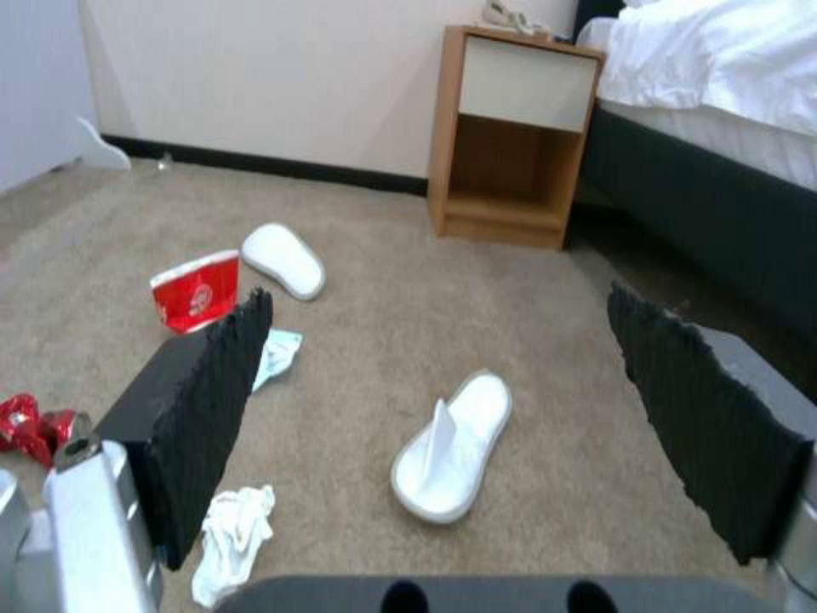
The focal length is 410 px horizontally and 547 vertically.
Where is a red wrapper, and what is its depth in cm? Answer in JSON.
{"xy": [194, 292], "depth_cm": 72.3}
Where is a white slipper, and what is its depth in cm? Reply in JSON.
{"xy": [438, 469], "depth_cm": 55.3}
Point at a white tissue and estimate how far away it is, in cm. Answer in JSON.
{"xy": [237, 529], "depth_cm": 46.3}
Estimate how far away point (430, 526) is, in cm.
52.6
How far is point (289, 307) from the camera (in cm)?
85.0
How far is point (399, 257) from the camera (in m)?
1.112
